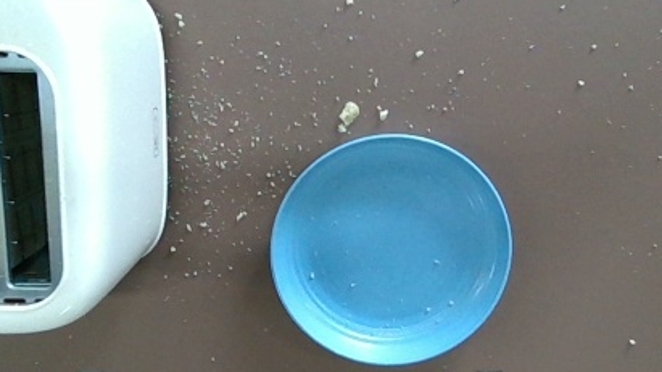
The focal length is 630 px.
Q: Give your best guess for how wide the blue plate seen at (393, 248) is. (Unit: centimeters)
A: Roughly 19.8 cm.
